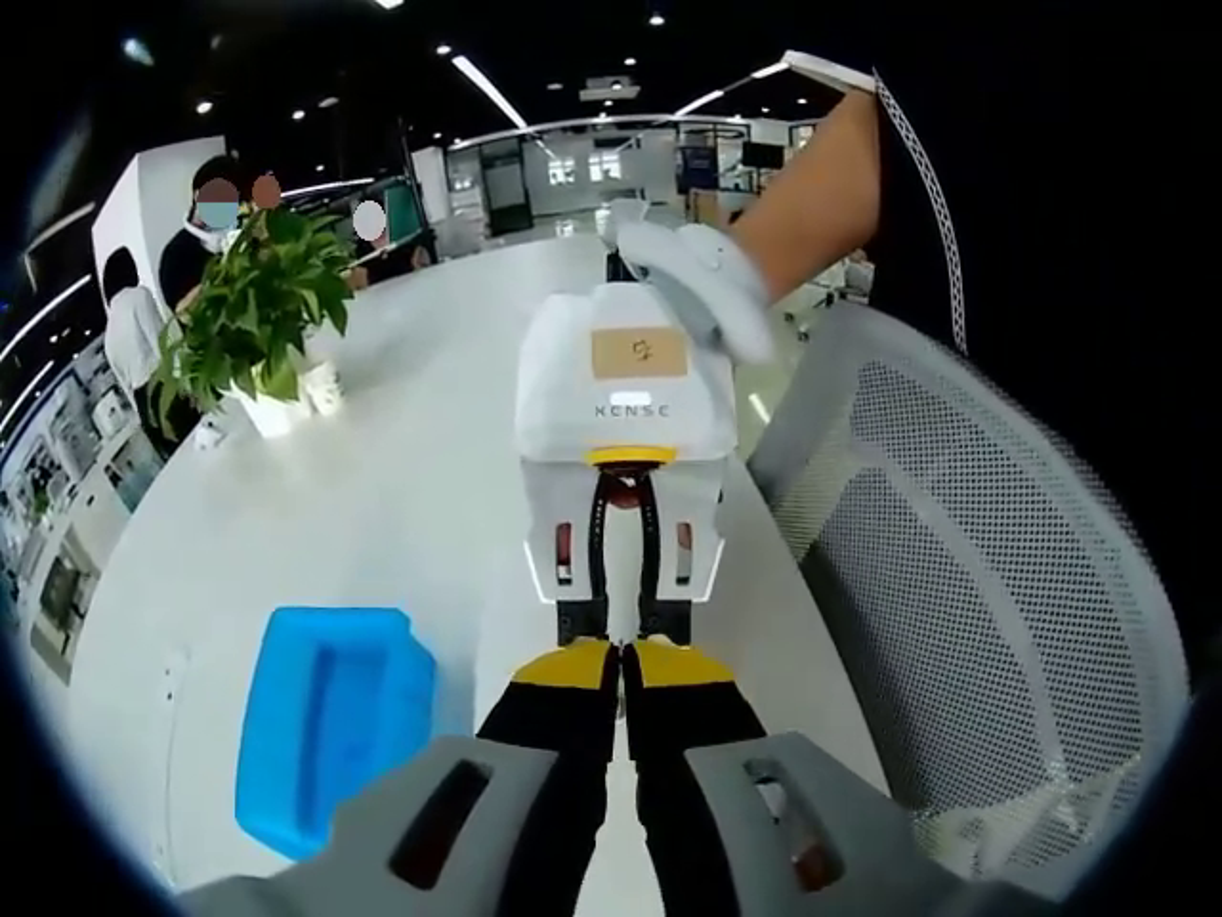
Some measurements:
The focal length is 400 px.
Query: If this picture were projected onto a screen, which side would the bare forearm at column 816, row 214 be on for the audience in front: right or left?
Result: right
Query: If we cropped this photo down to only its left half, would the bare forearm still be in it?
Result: no
